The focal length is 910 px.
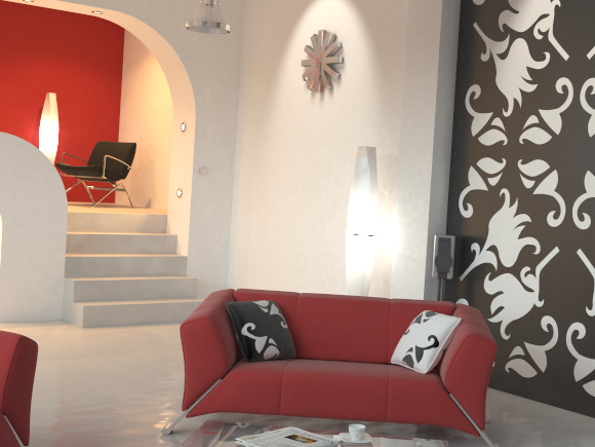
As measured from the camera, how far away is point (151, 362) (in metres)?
7.15

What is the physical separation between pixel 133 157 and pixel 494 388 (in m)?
6.04

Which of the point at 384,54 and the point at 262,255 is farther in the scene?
the point at 262,255

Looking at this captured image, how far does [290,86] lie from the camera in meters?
9.04

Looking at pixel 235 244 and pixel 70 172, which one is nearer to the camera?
pixel 235 244

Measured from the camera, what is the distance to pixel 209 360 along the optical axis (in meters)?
5.16

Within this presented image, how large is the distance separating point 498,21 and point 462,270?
1940 mm

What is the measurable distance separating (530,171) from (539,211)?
0.99 ft

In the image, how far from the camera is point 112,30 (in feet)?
39.9

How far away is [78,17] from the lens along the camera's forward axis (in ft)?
39.0

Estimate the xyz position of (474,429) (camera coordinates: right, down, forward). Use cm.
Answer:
(99, 115, 506)

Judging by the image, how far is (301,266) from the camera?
29.0ft

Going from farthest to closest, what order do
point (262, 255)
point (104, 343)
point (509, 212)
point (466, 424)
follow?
1. point (262, 255)
2. point (104, 343)
3. point (509, 212)
4. point (466, 424)

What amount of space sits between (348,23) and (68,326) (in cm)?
378

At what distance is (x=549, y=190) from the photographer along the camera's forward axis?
20.9 ft

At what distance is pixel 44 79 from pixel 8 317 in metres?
4.10

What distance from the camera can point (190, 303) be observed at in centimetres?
913

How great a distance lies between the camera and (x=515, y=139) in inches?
261

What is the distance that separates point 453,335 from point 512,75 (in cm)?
230

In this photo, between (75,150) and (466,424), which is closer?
(466,424)

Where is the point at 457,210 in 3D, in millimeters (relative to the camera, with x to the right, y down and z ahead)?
(1260, -105, 7112)

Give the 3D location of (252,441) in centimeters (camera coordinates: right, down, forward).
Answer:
(-19, 95, 402)

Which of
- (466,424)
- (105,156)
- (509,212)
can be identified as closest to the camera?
(466,424)
